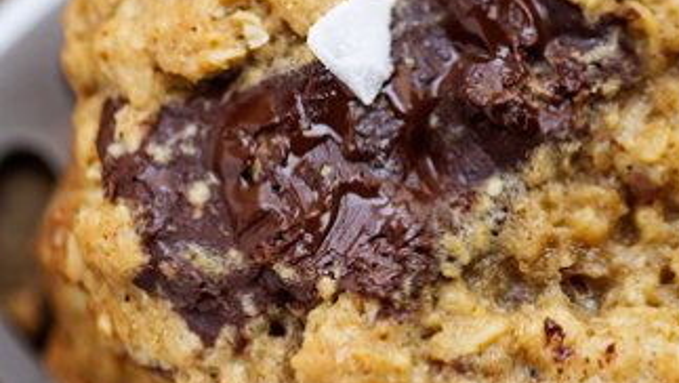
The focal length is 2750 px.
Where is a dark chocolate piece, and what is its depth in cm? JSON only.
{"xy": [354, 156], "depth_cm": 23.2}
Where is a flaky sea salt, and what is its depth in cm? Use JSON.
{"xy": [358, 41], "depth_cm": 23.1}
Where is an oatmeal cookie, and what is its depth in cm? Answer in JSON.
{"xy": [495, 184], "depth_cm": 23.3}
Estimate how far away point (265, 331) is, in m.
0.23
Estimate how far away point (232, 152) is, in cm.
23.3
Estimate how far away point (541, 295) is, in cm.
23.4
